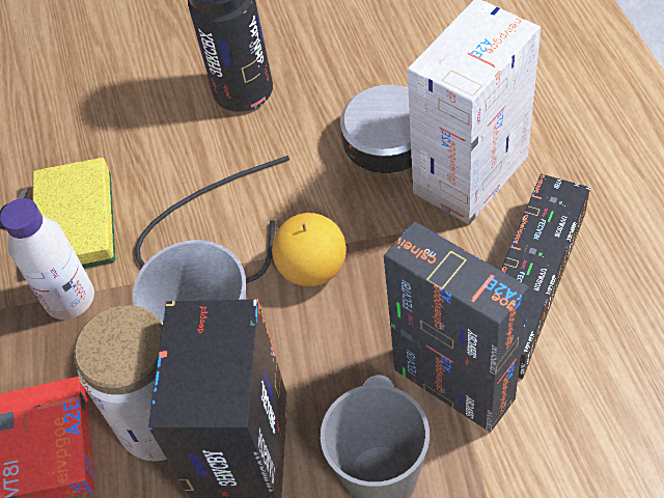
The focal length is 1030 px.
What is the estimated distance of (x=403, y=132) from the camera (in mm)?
939

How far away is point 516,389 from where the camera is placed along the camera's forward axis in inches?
31.70

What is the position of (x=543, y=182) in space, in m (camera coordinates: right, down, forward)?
(0.180, -0.057, 0.887)

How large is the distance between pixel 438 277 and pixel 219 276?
238 millimetres

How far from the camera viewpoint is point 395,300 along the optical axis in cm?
74.3

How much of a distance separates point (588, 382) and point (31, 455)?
0.443m

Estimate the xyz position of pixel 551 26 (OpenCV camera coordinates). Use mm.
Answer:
(219, -223, 1041)

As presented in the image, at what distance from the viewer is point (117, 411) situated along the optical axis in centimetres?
73.9

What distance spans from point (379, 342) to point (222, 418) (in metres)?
0.228

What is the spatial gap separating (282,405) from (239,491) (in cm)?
8.3

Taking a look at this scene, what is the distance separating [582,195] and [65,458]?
47.3cm

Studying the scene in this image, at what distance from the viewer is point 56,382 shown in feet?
2.756

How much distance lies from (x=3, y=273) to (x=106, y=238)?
0.346 feet

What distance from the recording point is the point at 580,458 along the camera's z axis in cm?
79.1

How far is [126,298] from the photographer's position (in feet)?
2.985

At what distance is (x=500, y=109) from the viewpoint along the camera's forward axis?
2.747 ft

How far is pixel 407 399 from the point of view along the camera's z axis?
74.0 cm

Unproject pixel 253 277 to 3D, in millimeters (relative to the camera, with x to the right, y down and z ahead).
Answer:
(-69, 25, 904)
